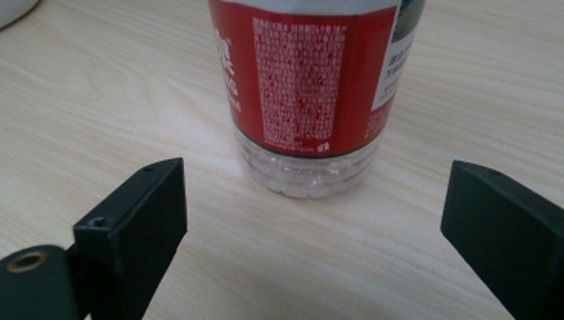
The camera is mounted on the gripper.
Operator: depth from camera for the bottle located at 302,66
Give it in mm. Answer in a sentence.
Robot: The depth of the bottle located at 302,66 is 87 mm.
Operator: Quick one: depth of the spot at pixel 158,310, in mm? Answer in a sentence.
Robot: The spot at pixel 158,310 appears at a camera distance of 121 mm.
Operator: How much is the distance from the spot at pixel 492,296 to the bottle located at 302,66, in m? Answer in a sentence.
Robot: As the crow flies, the spot at pixel 492,296 to the bottle located at 302,66 is 0.114 m.
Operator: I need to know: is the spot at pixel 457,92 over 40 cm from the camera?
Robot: nope
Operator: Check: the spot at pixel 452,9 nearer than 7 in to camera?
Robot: nope
